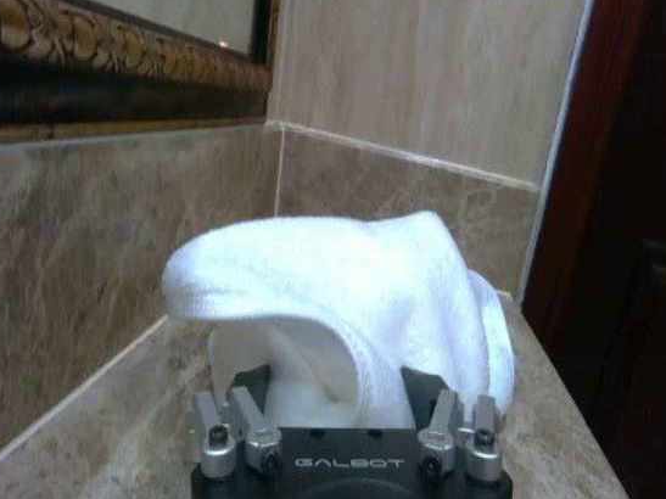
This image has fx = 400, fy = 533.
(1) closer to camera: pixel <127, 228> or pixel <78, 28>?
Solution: Pixel <78, 28> is in front.
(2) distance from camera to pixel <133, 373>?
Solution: That's 280 mm.
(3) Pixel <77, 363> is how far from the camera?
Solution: Maybe 244 mm.
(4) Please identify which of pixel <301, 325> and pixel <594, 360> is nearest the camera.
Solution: Pixel <301, 325>, by the look of it.
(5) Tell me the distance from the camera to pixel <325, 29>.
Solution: Looks like 574 mm.
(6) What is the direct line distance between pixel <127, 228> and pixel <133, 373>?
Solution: Looks like 78 mm.
